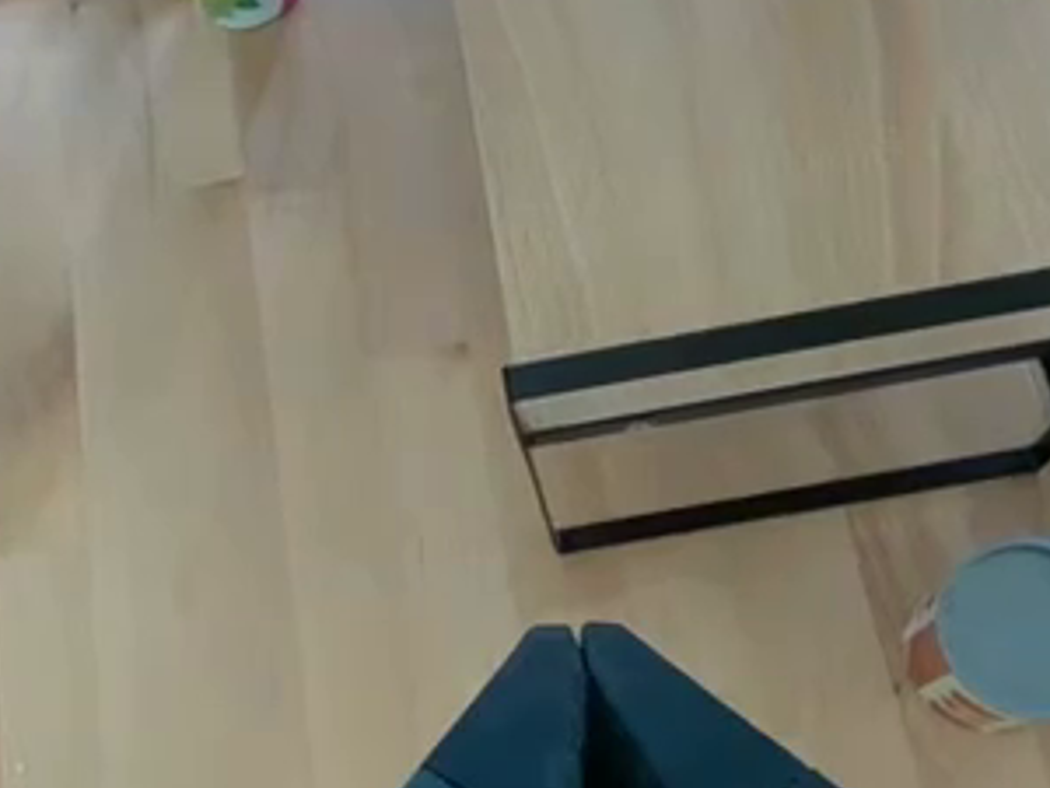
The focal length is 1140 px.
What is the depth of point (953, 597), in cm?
40.0
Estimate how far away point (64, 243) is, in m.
0.572
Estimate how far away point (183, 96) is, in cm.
58.8
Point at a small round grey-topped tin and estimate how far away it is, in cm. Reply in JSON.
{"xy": [1023, 635], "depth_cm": 39.4}
